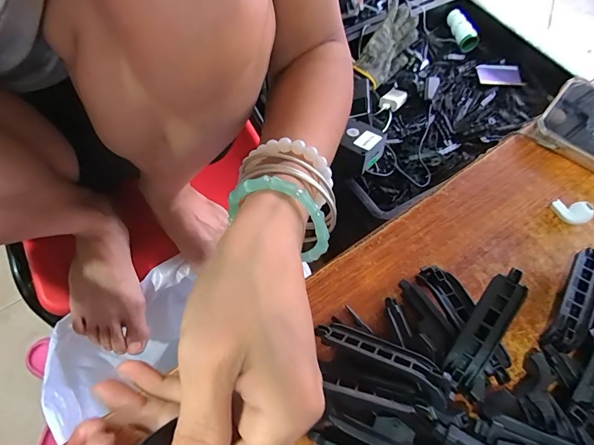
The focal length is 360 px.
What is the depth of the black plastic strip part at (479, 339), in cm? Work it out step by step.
Edge pixels: (517, 269), (457, 387)
Physical size: about 7.2 cm
Apparent size = sqrt((517 - 457)^2 + (387 - 269)^2) = 132 px
Distance from the camera = focal length * physical size / apparent size = 360 * 7.2 / 132 = 19.6 cm
